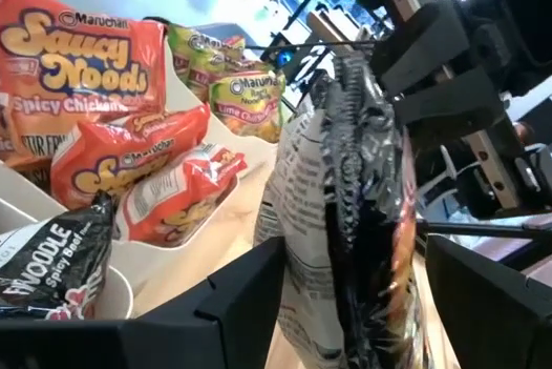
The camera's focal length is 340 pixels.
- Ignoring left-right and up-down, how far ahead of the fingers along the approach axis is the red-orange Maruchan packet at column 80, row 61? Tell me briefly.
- Estimated 0.16 meters.
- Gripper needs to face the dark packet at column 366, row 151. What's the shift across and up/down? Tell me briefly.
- Adjust 0.00 meters right and 0.03 meters up.
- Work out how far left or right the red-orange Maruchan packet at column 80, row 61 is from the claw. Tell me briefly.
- About 0.18 meters left, I think.
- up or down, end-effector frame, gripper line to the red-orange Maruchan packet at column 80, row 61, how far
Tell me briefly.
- Approximately 0.06 meters up.
